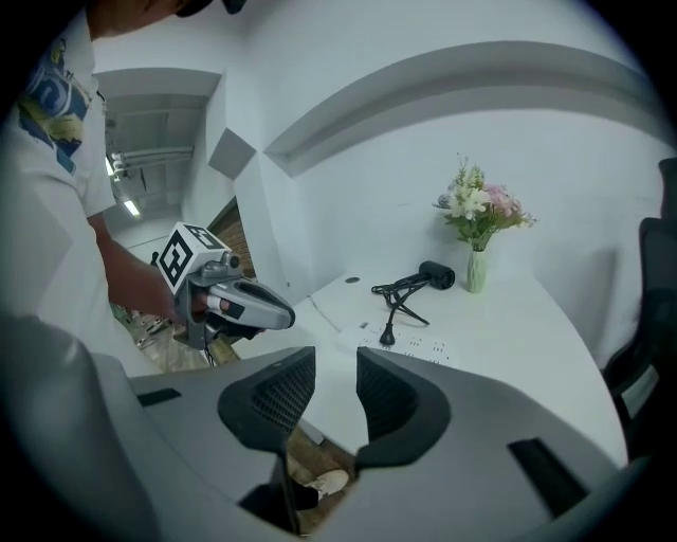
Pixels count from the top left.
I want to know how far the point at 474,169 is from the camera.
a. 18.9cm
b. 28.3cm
b
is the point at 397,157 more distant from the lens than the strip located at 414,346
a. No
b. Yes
b
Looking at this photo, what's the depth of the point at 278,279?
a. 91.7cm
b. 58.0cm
a
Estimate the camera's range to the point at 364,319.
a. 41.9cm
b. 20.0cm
a
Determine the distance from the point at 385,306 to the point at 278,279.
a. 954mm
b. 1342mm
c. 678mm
c
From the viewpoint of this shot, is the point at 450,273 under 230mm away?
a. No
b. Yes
a
